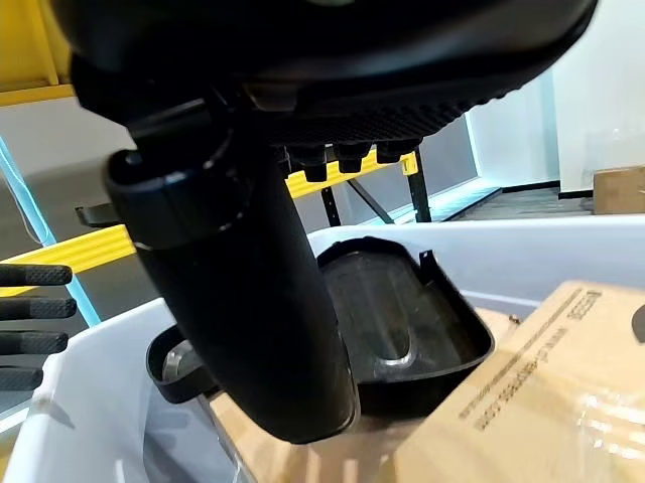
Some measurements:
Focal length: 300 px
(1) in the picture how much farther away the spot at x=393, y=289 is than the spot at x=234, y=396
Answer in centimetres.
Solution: 26.5 cm
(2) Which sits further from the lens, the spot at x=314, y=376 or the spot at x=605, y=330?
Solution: the spot at x=605, y=330
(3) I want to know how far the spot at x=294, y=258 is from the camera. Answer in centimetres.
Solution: 6.2 cm
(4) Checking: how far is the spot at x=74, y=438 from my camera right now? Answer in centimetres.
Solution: 22.8 cm
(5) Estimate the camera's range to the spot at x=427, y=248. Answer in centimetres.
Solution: 37.7 cm
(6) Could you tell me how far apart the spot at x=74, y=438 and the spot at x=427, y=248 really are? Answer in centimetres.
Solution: 38.4 cm
